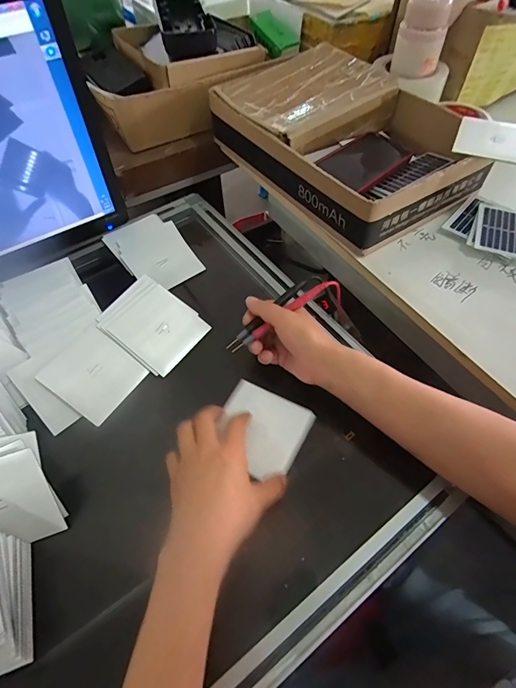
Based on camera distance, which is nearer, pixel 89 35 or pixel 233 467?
pixel 233 467

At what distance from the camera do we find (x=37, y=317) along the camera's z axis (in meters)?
0.46

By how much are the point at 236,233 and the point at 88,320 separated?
0.27m

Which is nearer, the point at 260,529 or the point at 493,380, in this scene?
the point at 493,380

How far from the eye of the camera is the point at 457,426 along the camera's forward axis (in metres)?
0.32

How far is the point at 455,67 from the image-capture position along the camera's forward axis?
58.2 centimetres

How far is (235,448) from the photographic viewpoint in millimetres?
334

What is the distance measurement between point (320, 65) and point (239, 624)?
2.879ft

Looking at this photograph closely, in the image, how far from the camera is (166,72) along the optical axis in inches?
22.41

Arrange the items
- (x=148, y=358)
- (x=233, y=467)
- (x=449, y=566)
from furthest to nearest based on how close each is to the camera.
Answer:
1. (x=449, y=566)
2. (x=148, y=358)
3. (x=233, y=467)

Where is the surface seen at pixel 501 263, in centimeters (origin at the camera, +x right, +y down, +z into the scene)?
(29.1, -9.6, 44.8)

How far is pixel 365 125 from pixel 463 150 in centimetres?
18.9

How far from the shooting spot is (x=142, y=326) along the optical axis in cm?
46.2

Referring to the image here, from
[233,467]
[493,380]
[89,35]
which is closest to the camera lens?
[233,467]

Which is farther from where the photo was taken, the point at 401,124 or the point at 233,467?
the point at 401,124

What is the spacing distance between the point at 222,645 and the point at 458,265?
621mm

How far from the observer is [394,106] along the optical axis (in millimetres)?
553

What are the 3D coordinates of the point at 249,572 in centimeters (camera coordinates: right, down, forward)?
(-1.5, 38.0, 62.2)

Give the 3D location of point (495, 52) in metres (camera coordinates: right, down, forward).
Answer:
(0.354, -0.433, 0.558)

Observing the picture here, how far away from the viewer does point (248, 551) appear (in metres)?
0.64

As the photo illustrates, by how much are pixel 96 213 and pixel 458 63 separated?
598 mm

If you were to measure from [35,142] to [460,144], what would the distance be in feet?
1.65

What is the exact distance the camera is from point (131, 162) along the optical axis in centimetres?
61.1
